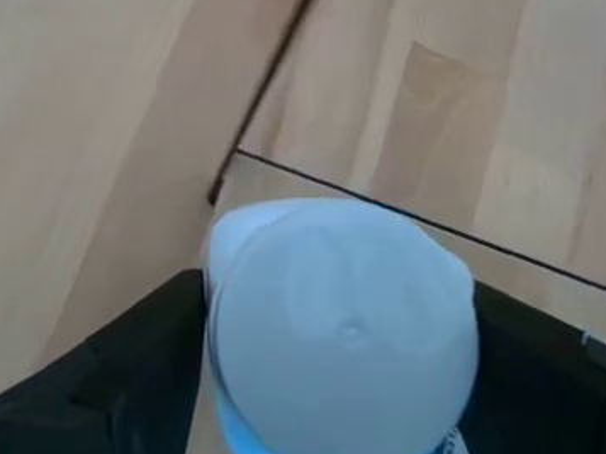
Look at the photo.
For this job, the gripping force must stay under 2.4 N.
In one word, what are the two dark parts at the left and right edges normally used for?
Gripping

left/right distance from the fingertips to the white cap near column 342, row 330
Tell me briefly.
Roughly 2 mm right.

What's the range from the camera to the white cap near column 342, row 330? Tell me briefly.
86 mm or so.

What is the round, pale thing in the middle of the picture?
A white cap or lid

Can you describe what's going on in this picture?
A round, bluish-white cap or lid fills the middle of the view, with a dark gripper finger on either side of it. Behind it are light wooden surfaces with dark gaps between the pieces.

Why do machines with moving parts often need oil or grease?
Lubrication reduces friction and wear between the parts that rub together.

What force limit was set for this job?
2.4 N

